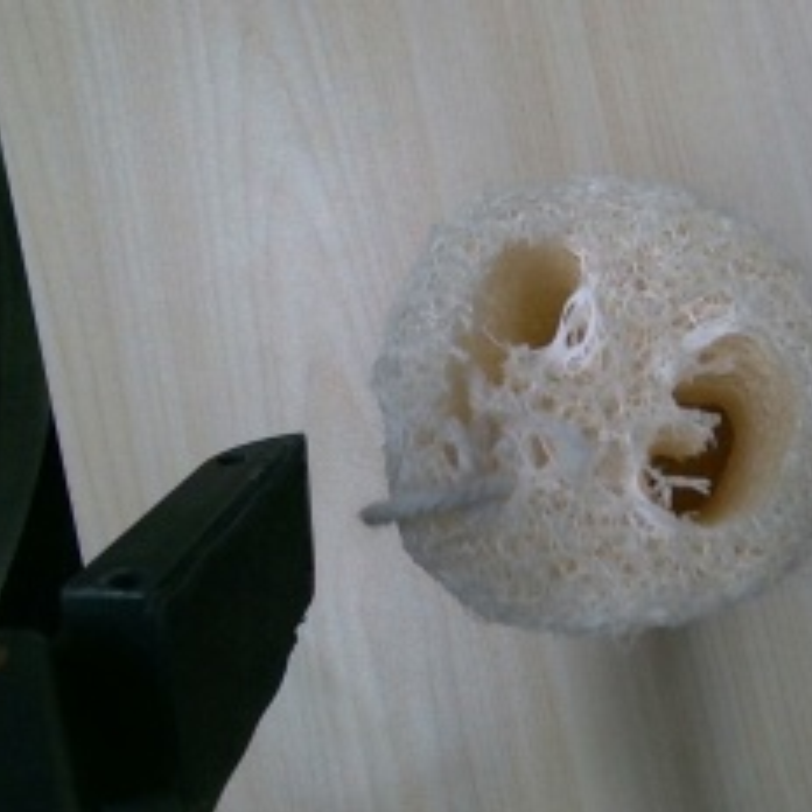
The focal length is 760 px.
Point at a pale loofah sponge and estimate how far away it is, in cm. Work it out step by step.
Position in the image: (610, 386)
Opposite edges: (596, 633), (627, 183)
Apparent span = √((627 − 596)² + (633 − 183)²) = 451 px
Actual span ≈ 5.6 cm
Distance from the camera = focal length × actual span / apparent span = 760 × 5.6 / 451 = 9.4 cm
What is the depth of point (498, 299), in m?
0.095
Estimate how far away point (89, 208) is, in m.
0.187
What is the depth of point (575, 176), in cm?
17.4
